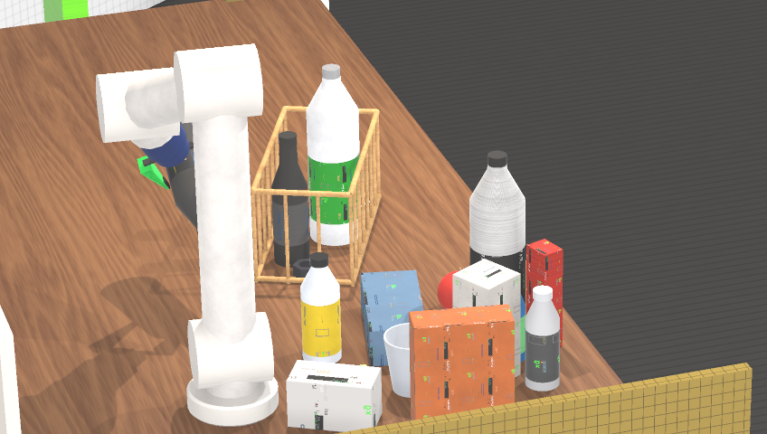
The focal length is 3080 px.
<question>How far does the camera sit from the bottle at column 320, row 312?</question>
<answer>482cm</answer>
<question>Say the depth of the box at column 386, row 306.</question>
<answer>490cm</answer>
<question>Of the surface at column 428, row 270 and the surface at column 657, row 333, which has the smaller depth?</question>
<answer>the surface at column 428, row 270</answer>
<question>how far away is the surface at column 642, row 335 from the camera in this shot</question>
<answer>647cm</answer>
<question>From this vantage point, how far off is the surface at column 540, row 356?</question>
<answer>475cm</answer>
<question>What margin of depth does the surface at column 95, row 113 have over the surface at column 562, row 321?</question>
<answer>87cm</answer>
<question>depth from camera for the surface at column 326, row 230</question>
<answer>523cm</answer>
